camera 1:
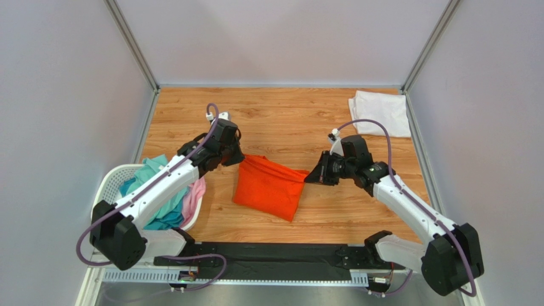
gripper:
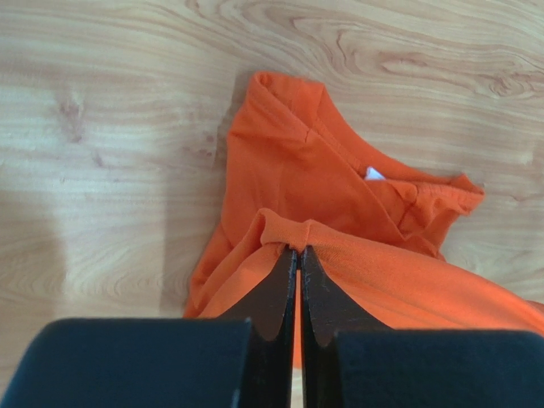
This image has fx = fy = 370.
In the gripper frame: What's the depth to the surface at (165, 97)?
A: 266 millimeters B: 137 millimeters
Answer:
A
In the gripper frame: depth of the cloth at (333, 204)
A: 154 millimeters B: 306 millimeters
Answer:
B
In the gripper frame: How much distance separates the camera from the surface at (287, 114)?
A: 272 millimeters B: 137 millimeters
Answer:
A
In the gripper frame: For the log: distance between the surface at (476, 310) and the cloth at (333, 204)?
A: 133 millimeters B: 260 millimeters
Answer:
A
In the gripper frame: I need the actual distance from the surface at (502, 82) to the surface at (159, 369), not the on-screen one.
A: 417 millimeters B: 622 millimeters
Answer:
A
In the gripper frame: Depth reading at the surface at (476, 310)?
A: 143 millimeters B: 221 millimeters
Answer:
B
